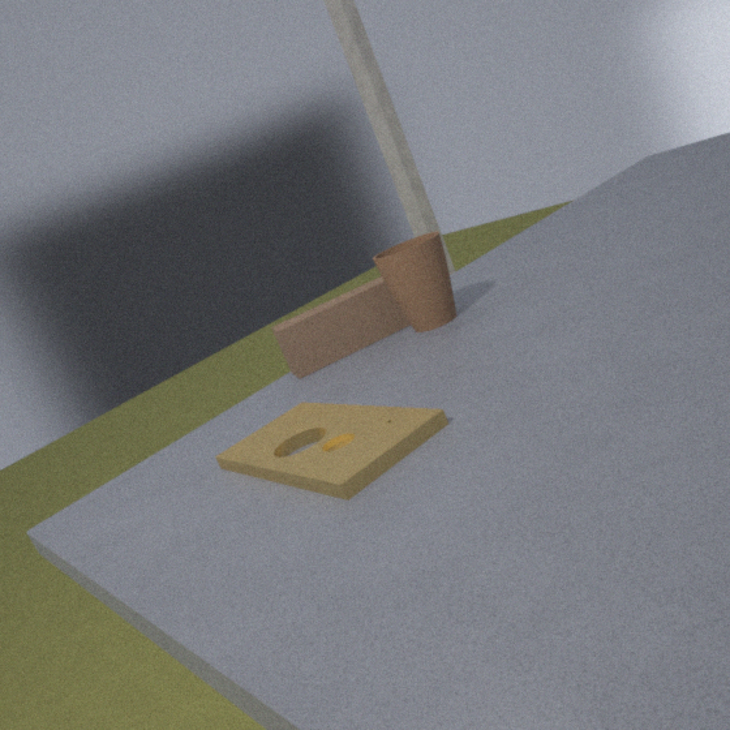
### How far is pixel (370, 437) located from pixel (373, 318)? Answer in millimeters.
Around 358 millimetres

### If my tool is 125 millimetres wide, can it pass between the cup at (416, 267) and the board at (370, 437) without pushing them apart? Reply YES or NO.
YES

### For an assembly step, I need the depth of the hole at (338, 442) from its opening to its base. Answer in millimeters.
Around 6 millimetres

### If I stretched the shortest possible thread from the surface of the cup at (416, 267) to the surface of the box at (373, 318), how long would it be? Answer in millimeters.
Around 8 millimetres

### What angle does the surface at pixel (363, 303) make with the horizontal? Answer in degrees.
Around 90 deg

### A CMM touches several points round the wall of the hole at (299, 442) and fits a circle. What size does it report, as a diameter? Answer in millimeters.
Around 50 millimetres

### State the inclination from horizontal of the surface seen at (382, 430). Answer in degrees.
Around 0 deg

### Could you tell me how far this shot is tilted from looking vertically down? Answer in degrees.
Around 75 deg

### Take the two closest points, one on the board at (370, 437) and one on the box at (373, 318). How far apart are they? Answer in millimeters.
Around 151 millimetres

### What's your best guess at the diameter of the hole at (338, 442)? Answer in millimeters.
Around 29 millimetres

